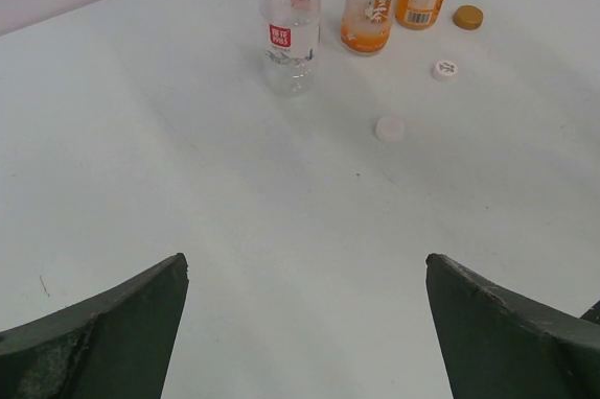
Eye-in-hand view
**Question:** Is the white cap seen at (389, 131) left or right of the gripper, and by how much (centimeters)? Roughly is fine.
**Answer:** Probably 10 centimeters to the right.

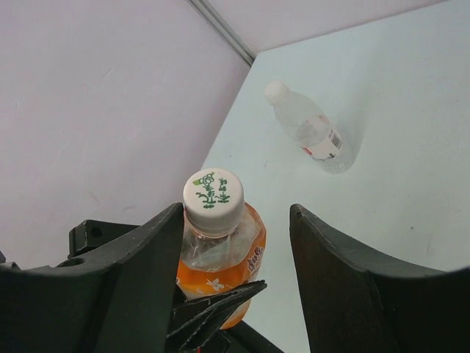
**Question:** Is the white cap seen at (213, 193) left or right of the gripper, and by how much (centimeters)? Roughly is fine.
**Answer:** Probably 1 centimeter to the left.

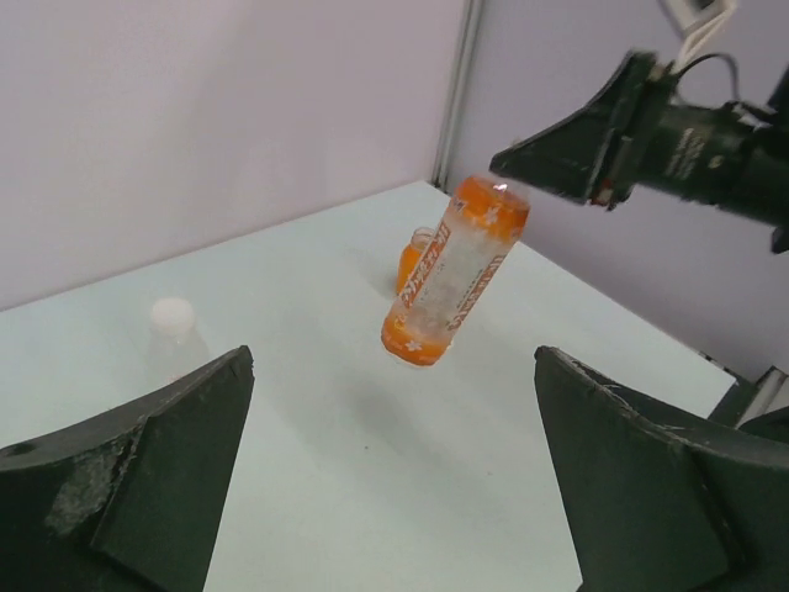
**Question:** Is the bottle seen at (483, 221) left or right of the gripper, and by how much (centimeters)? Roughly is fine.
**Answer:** Probably 7 centimeters to the right.

